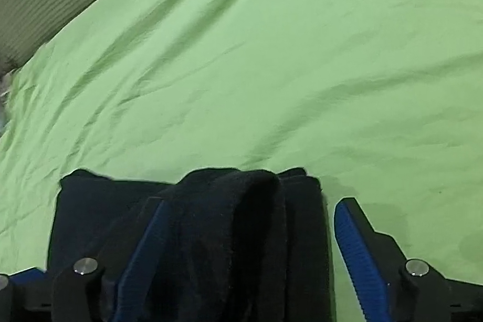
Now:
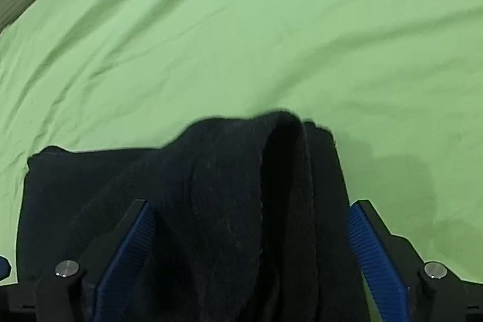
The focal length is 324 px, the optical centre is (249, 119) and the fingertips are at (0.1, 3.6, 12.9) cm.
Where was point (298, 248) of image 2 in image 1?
[274, 281]
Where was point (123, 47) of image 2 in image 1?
[151, 75]
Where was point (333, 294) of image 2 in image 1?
out of view
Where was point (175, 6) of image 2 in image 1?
[200, 36]
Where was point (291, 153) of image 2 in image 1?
[269, 205]
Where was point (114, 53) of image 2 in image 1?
[142, 80]
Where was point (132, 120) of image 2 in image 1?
[156, 147]
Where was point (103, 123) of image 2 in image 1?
[130, 148]
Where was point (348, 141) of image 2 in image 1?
[337, 186]
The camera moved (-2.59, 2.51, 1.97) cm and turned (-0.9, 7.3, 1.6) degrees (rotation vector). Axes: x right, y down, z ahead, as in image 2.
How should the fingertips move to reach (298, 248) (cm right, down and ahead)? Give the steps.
Same point in image 1: (274, 281)
Lens distortion: significant, but it mostly cancels in the depth
Without the rotation = (274, 281) rotated by (0.9, -7.3, -1.6) degrees = (237, 274)
Shift in x = 237 − 298 = -61 px
Pixels from centre = 237 − 249 = -12 px
Depth = (focal length × move right − pixels from centre × move ahead) / shift = (324 × (-2.59) − (-12) × 1.97) / (-61) = (-839.16 − (-23.64)) / (-61) = -815.52 / (-61) = 13.4 cm
Right of the camera ≈ 2.2 cm
Down from the camera ≈ 5.7 cm
From the fingertips = (right, down, depth) − fingertips = (2.2, 5.7, 13.4) − (0.1, 3.6, 12.9) = (2.1, 2.1, 0.5) cm
Between the fingers? no
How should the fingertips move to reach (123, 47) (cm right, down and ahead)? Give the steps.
Same point in image 1: (151, 75)
Lens distortion: too large to triangulate
Depth by eye ≈ 32.0 cm
Right of the camera ≈ -13.4 cm
Down from the camera ≈ -7.6 cm
From the fingertips = (right, down, depth) − fingertips = (-13.4, -7.6, 32.0) − (0.1, 3.6, 12.9) = (-13.5, -11.2, 19.1) cm
Between the fingers? no
